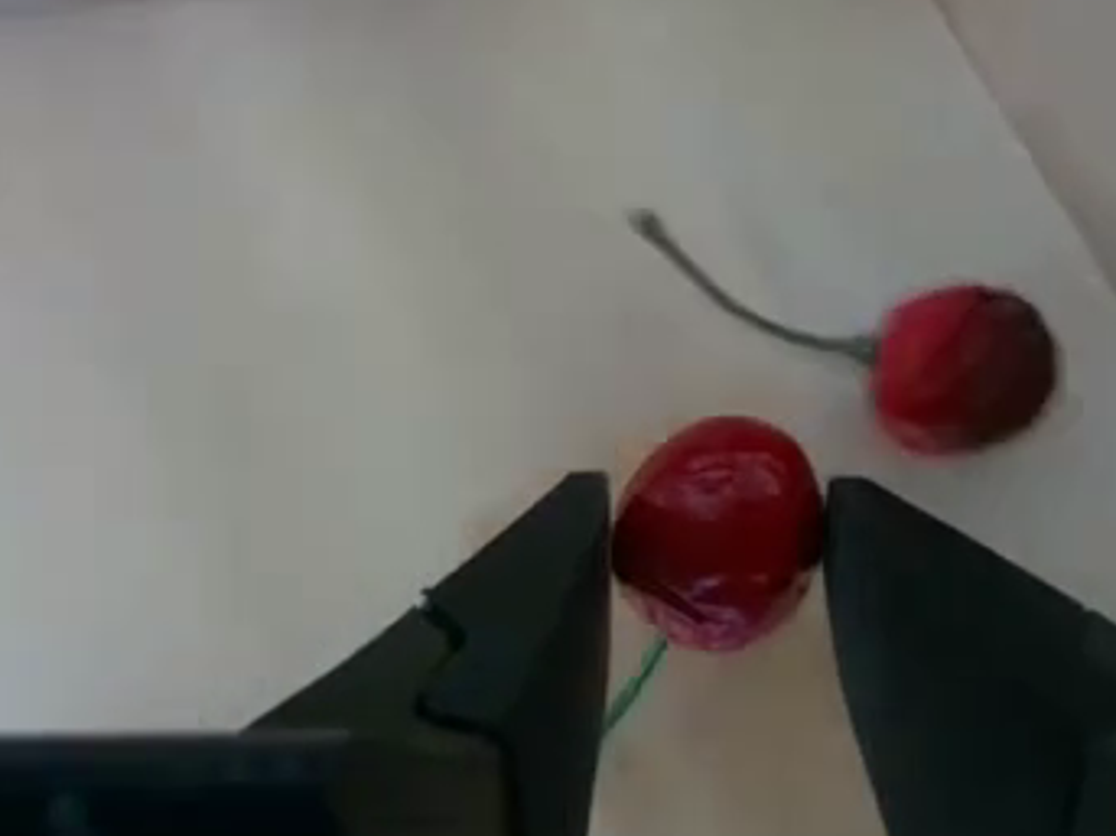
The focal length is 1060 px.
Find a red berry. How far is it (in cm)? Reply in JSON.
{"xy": [964, 352], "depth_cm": 11.6}
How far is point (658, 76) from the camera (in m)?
0.144
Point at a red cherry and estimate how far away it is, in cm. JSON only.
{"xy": [720, 518], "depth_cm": 10.2}
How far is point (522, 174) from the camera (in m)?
0.145
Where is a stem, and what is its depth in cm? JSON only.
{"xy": [857, 346], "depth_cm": 13.4}
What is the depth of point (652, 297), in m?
0.140
